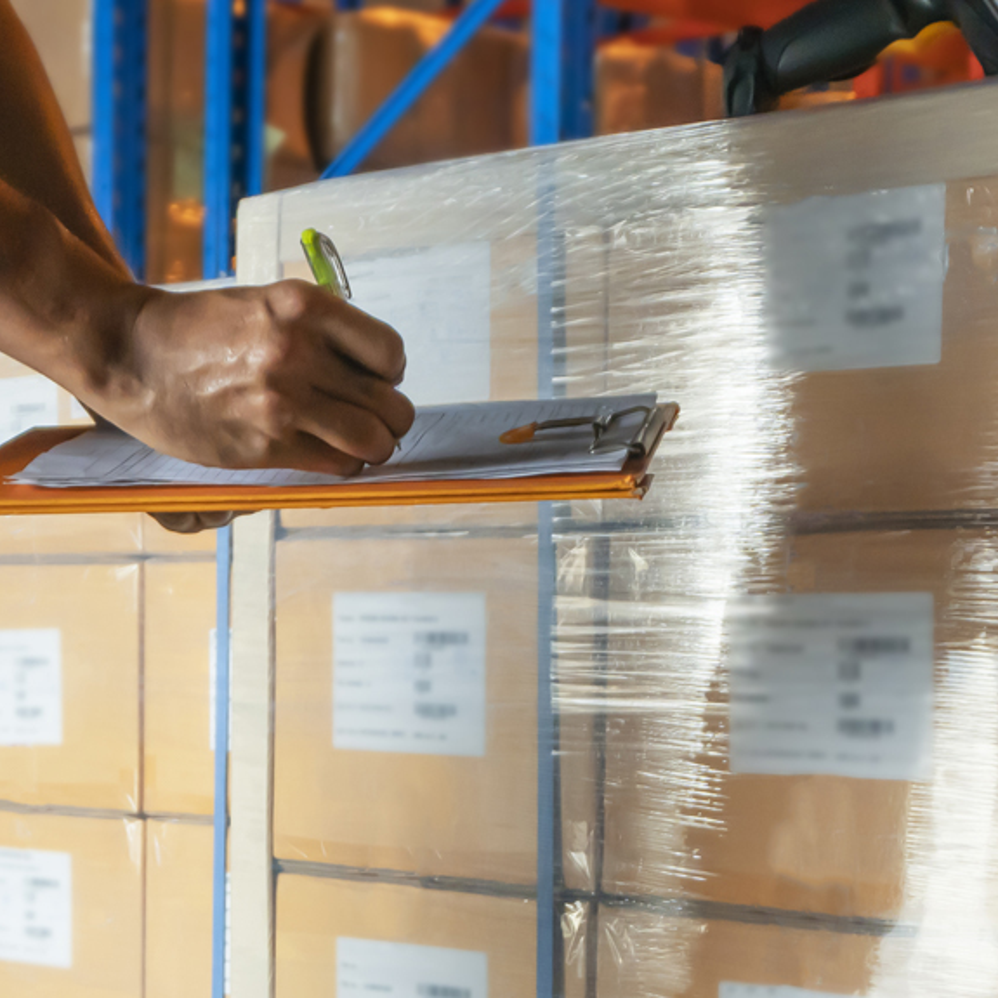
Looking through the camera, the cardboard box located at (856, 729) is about one thousand twenty-five millimetres away.
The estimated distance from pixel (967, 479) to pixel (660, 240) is two hundred seventeen millimetres.
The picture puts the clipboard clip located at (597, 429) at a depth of eight hundred fifty-two millimetres.
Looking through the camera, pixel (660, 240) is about one thousand ninety-four millimetres away.
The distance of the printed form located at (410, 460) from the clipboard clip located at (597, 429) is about eighty-three millimetres.
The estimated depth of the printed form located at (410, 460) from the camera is eight hundred fifty-six millimetres.
